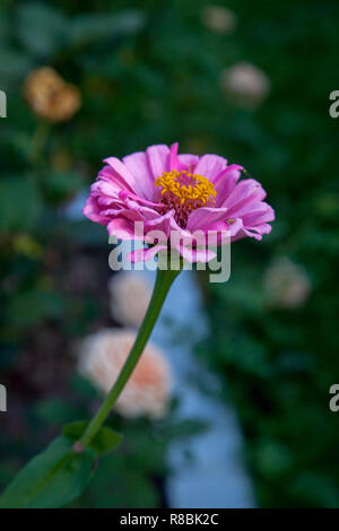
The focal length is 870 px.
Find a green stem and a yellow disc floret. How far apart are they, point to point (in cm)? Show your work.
Green stem: at (135, 353), depth ≈ 33.2 cm
Yellow disc floret: at (184, 192), depth ≈ 33.8 cm
Offset in the image plane ≈ 6.4 cm
Depth offset = 33.8 − 33.2 = 0.6 cm
Total distance = √(offset in the image plane² + depth offset²) = √(6.4² + 0.6²) = 6.4 cm
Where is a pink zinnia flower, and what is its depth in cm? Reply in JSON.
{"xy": [177, 201], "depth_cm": 34.0}
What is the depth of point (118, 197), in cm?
32.3
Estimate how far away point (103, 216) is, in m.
0.320
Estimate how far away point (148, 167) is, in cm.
35.1
